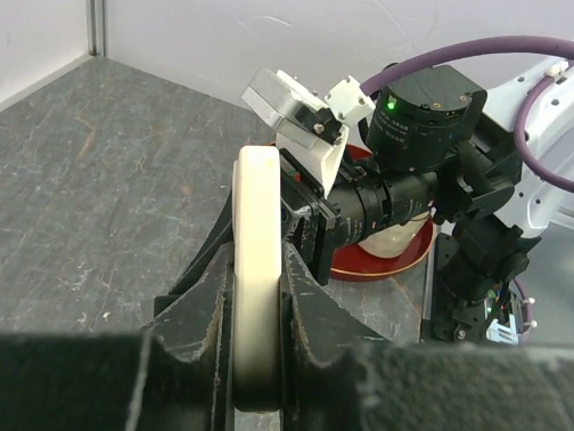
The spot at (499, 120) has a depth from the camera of 0.355 m.
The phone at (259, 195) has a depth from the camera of 0.121 m.
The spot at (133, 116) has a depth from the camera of 0.751 m.
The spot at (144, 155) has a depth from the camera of 0.687 m.
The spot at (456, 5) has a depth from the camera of 0.690 m.
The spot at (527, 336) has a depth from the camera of 0.613 m.
